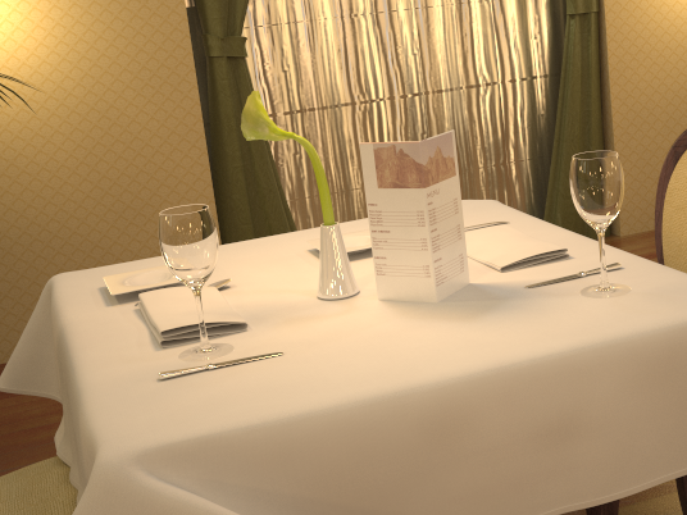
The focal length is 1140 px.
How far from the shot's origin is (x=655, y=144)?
518 centimetres

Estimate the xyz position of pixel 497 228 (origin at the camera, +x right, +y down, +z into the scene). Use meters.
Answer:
(0.31, -0.06, 2.28)

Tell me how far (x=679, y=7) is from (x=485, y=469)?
4.02 m

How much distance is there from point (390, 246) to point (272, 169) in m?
2.83

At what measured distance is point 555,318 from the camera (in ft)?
5.70

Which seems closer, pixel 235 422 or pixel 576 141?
pixel 235 422

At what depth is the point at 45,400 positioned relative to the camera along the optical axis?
4030mm

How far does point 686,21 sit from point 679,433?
12.6 ft

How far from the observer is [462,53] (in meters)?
5.02

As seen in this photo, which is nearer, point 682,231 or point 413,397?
point 413,397

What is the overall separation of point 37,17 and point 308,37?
3.59ft

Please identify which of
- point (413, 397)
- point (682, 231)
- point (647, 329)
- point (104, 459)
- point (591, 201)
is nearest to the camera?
point (104, 459)

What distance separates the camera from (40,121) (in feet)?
14.4

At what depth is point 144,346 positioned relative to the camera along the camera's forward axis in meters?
1.87

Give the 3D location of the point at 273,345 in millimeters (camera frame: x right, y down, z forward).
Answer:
(-107, 136, 1793)

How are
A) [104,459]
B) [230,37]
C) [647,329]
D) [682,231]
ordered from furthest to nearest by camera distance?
[230,37], [682,231], [647,329], [104,459]

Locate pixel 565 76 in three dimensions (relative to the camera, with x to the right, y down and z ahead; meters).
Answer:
(1.00, -0.82, 5.05)

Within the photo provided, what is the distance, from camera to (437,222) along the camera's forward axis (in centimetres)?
189

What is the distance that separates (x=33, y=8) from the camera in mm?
4293

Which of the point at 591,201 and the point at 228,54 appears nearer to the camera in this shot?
the point at 591,201

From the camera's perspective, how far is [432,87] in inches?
197

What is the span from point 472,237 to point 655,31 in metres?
3.21

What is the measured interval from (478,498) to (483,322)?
0.97 ft
